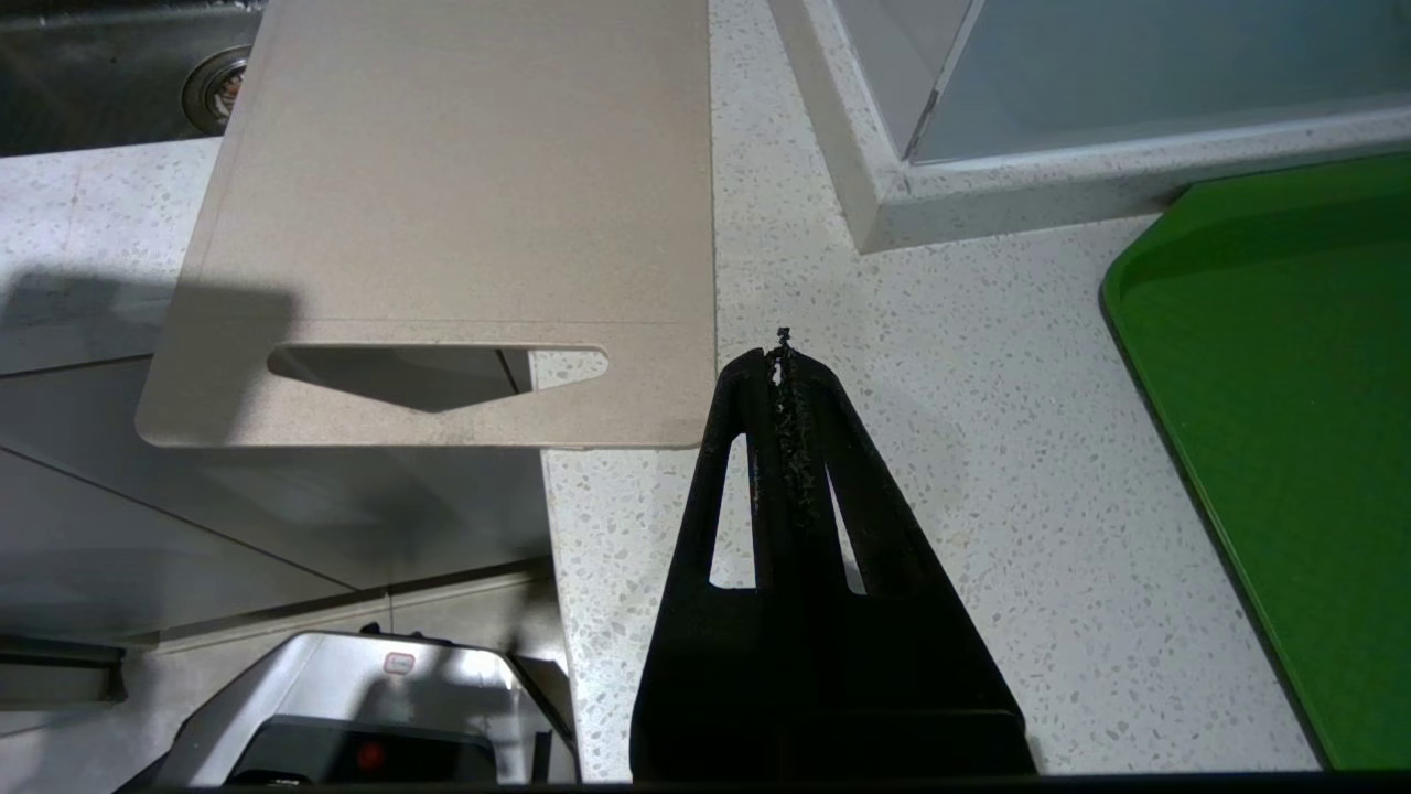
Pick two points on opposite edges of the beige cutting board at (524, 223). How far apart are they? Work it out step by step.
Physical size ≈ 24.1 cm
Edge pixels: (197, 223), (711, 223)
Size in pixels = 711 - 197 = 514 px
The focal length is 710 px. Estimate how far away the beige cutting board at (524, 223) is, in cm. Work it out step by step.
Distance = focal length * physical size / size in pixels = 710 * 24.1 / 514 = 33.3 cm
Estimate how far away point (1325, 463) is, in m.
0.33
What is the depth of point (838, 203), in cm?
37.5
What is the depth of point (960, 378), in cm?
34.0
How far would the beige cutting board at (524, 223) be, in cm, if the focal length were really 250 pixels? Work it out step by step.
Distance = focal length * physical size / size in pixels = 250 * 24.1 / 514 = 11.7 cm
